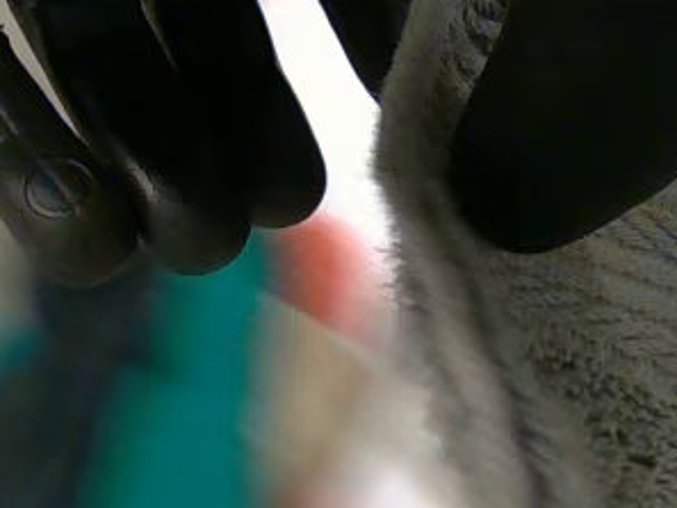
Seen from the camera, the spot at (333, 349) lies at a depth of 13.0 in.
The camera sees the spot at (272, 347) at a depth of 12.7 in.
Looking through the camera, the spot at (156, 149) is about 4.7 in away.
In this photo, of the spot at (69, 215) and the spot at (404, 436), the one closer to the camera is the spot at (69, 215).
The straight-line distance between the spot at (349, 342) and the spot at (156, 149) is 8.8 in.
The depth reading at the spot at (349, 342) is 13.3 in.
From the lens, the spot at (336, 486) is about 12.1 in away.
